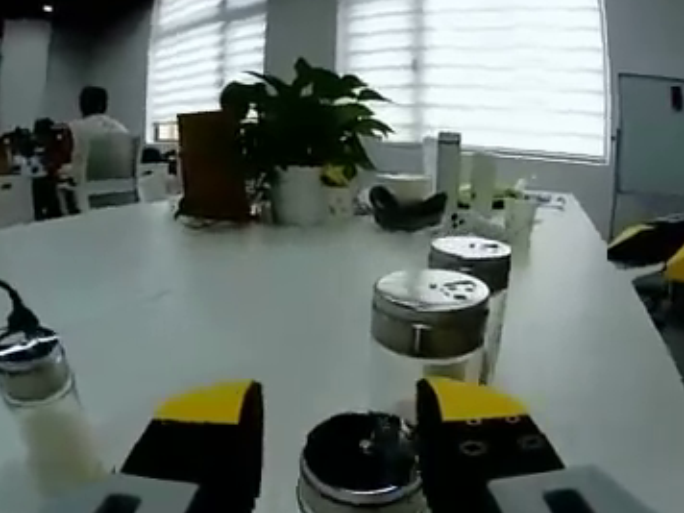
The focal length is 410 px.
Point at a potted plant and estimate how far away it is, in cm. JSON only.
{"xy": [302, 123], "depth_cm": 85.5}
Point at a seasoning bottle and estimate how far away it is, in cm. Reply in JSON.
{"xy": [431, 314], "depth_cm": 15.2}
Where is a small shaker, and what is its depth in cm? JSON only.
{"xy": [473, 256], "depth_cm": 22.5}
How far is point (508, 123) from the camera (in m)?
2.147
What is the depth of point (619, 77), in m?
1.535
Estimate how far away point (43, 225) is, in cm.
75.8
